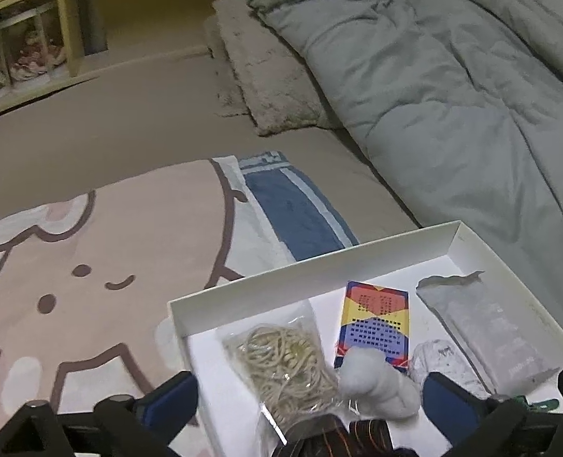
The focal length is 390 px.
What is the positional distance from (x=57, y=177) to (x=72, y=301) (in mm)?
289

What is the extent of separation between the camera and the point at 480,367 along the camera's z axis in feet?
0.954

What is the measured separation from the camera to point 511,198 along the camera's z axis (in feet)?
1.182

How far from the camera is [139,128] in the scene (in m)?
0.653

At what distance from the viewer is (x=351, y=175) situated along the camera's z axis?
556 mm

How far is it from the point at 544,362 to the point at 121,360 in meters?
0.388

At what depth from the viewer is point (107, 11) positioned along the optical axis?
37.06 inches

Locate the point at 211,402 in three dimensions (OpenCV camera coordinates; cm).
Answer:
(-5.7, 13.3, 27.5)

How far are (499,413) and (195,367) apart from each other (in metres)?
0.262

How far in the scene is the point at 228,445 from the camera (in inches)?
9.79

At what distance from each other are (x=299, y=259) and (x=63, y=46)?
87.8 cm

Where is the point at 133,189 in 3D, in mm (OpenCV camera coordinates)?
(-187, -54, 464)

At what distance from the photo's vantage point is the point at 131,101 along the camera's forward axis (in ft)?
2.399

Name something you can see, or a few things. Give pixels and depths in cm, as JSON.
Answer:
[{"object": "grey quilt", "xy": [493, 116], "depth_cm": 44.8}, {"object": "pink cartoon-print blanket", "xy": [27, 282], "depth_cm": 36.7}]

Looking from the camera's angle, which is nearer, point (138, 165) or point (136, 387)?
point (136, 387)

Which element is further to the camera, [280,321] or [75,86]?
[75,86]

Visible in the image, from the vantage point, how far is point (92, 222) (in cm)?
43.0

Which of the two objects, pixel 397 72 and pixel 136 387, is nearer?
pixel 136 387
